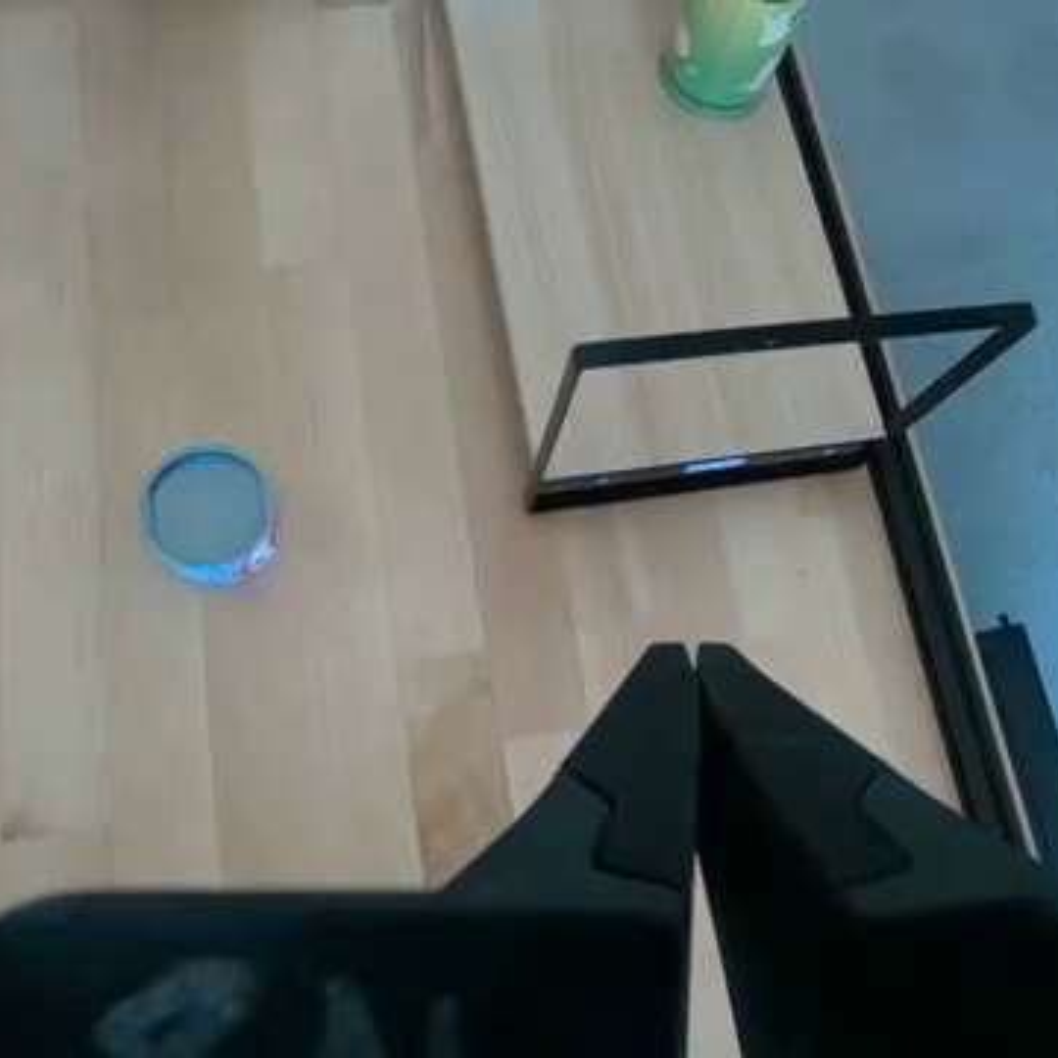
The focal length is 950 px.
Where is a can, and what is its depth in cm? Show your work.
Pixel: (210, 498)
Edge pixels: (210, 445), (210, 586)
Apparent size = 586 − 445 = 141 px
Physical size ≈ 7.4 cm
Depth = focal length × physical size ÷ apparent size = 950 × 7.4 ÷ 141 = 49.9 cm
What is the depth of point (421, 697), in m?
0.49
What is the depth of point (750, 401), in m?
0.52
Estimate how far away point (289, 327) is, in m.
0.54
